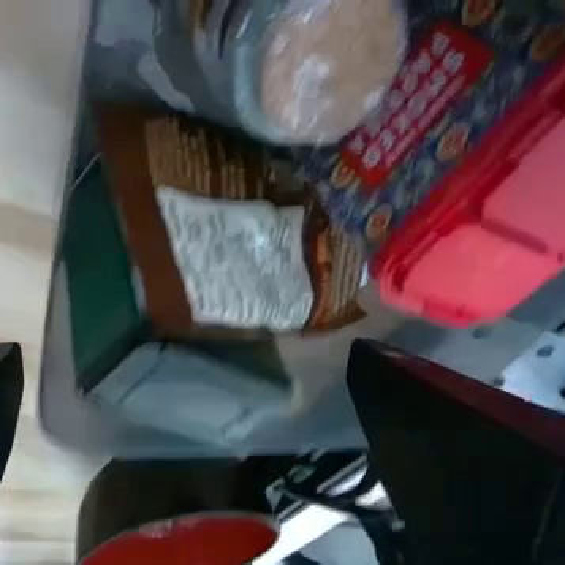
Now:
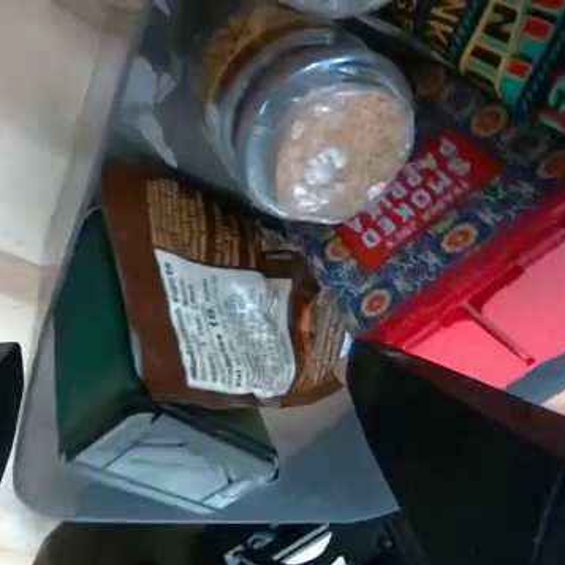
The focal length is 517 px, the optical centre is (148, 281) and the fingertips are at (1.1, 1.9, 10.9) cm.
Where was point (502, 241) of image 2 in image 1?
[494, 135]
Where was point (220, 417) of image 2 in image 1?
[230, 349]
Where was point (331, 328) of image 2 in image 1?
[349, 258]
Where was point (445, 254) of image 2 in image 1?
[441, 158]
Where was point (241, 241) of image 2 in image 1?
[247, 173]
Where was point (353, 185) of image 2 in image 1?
[346, 97]
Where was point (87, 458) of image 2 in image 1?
[103, 391]
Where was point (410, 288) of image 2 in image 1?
[409, 201]
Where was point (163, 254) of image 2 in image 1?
[165, 192]
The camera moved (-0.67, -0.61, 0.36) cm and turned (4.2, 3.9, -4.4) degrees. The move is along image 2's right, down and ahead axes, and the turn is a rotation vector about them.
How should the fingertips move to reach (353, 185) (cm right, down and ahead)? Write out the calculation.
Match in image 1: (346, 97)
Lens distortion: small
Corrected for the turn = (346, 97) rotated by (-4.2, -3.9, 4.4) degrees = (314, 156)
Shift in x = 314 - 353 = -39 px
Pixels from centre = 314 - 148 = 166 px
Depth = (focal length · move right - pixels from centre · move ahead) / shift = (517 · (-0.67) - 166 · 0.36) / (-39) = (-346.39 - 59.76) / (-39) = -406.15 / (-39) = 10.4 cm
Right of the camera = (x - centre x) · depth / focal length = (353 - 148) · 10.4 / 517 = 4.1 cm
Down from the camera = (y - centre y) · depth / focal length = (185 - 281) · 10.4 / 517 = -1.9 cm
Offset = (right, down, depth) - fingertips = (4.1, -1.9, 10.4) - (1.1, 1.9, 10.9) = (3.0, -3.8, -0.5) cm
If I closed now, would that point be between the fingertips? no
